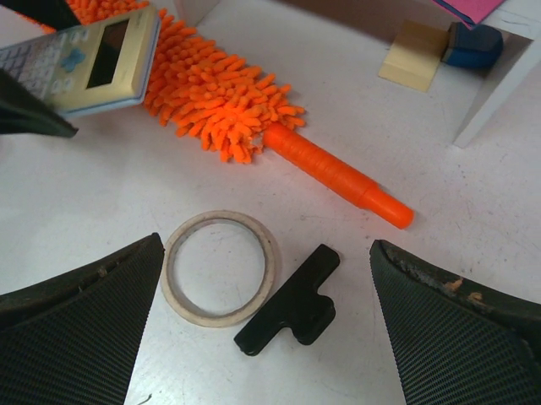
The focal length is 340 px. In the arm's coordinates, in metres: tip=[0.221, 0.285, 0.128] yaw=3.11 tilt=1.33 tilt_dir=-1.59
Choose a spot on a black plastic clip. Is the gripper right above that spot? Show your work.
Black plastic clip: at (297, 308)
Going straight down, the gripper lands at: (278, 295)
Offset right in the picture ≈ 0.014 m
Offset up in the picture ≈ -0.010 m
Picture right, in the arm's axes = (cos(yaw), sin(yaw)) = (cos(3.11), sin(3.11)) = (-1.000, 0.032)
Picture up, in the arm's axes = (-sin(yaw), cos(yaw)) = (-0.032, -1.000)
Move = offset right × picture right + offset up × picture up = 0.014 × (-1.000, 0.032) + (-0.010) × (-0.032, -1.000) = (-0.014, 0.010) m
Target = tip + move = (0.221, 0.285) + (-0.014, 0.010) = (0.207, 0.295) m
Distance to move = √((-0.014)² + 0.010²) = 0.017 m
Lined up (within 0.02 m)? 0.017 < 0.02, so yes
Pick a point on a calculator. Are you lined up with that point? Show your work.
Calculator: at (83, 69)
Going straight down, the gripper lands at: (278, 295)
Offset right in the picture ≈ -0.129 m
Offset up in the picture ≈ 0.134 m
Picture right, in the arm's axes = (cos(yaw), sin(yaw)) = (cos(3.11), sin(3.11)) = (-1.000, 0.032)
Picture up, in the arm's axes = (-sin(yaw), cos(yaw)) = (-0.032, -1.000)
Move = offset right × picture right + offset up × picture up = -0.129 × (-1.000, 0.032) + 0.134 × (-0.032, -1.000) = (0.125, -0.138) m
Target = tip + move = (0.221, 0.285) + (0.125, -0.138) = (0.346, 0.147) m
Distance to move = √(0.125² + (-0.138)²) = 0.186 m
Lined up (within 0.02 m)? 0.186 ≥ 0.02, so no
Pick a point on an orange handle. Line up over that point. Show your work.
Orange handle: at (353, 186)
Going straight down, the gripper lands at: (278, 295)
Offset right in the picture ≈ 0.060 m
Offset up in the picture ≈ 0.078 m
Picture right, in the arm's axes = (cos(yaw), sin(yaw)) = (cos(3.11), sin(3.11)) = (-1.000, 0.032)
Picture up, in the arm's axes = (-sin(yaw), cos(yaw)) = (-0.032, -1.000)
Move = offset right × picture right + offset up × picture up = 0.060 × (-1.000, 0.032) + 0.078 × (-0.032, -1.000) = (-0.062, -0.076) m
Target = tip + move = (0.221, 0.285) + (-0.062, -0.076) = (0.159, 0.209) m
Distance to move = √((-0.062)² + (-0.076)²) = 0.098 m
Lined up before the move (within 0.02 m)? 0.098 ≥ 0.02, so no
